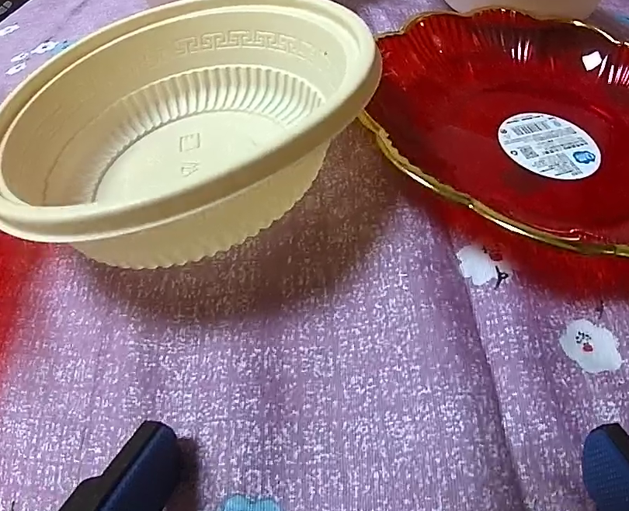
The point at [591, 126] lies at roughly 7.0 inches from the camera.
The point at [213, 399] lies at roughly 4.8 inches from the camera.
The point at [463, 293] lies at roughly 5.2 inches from the camera.
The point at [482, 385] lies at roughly 4.5 inches from the camera.
